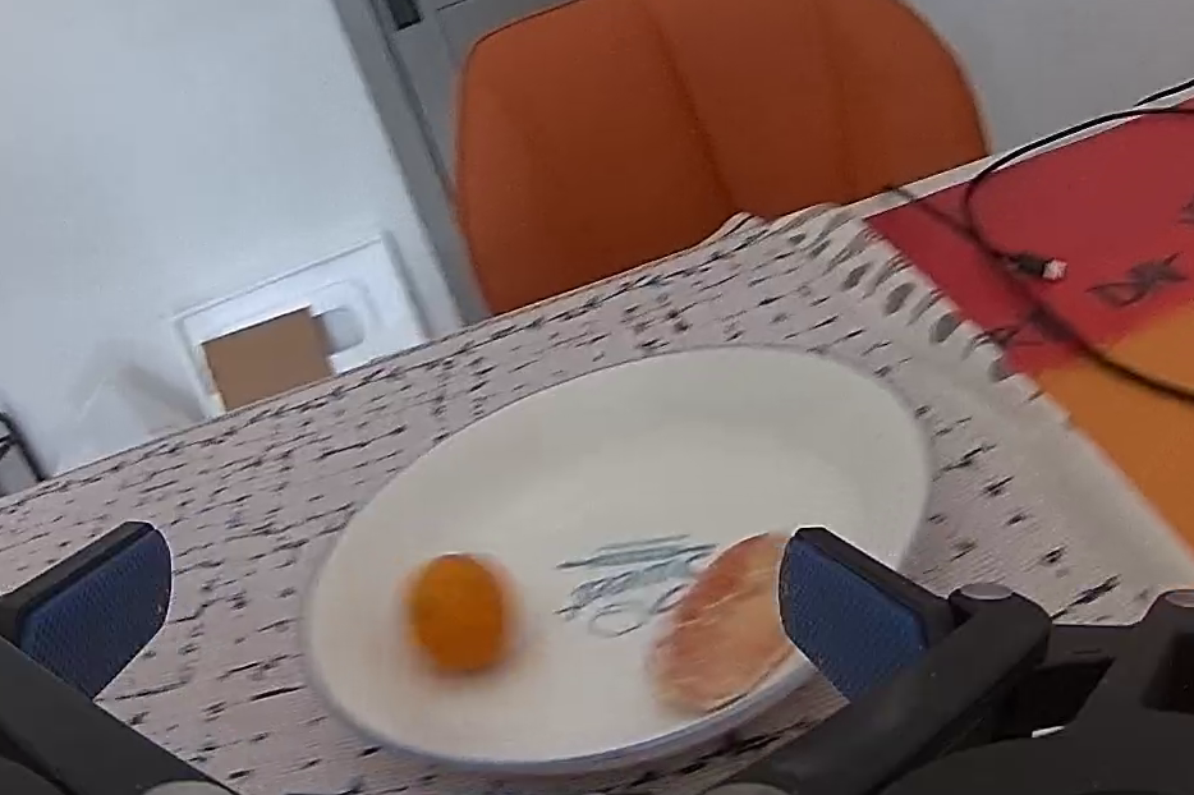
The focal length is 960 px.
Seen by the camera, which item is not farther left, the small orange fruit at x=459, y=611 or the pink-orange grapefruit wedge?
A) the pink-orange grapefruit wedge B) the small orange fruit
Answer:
A
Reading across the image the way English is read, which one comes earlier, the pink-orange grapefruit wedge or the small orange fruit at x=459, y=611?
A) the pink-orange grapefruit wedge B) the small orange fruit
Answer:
B
